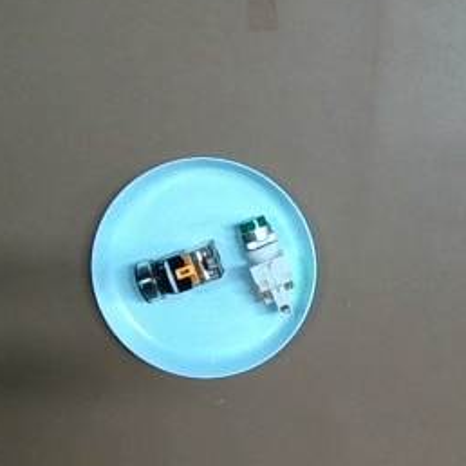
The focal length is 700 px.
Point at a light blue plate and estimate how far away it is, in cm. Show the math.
Pixel: (208, 333)
Edges: (103, 217), (304, 317)
Apparent size = √((304 − 103)² + (317 − 217)²) = 225 px
Real size ≈ 18.4 cm
Depth = focal length × real size / apparent size = 700 × 18.4 / 225 = 57.2 cm
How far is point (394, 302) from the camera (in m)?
0.60
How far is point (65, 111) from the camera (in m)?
0.57
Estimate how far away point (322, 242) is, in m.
0.59
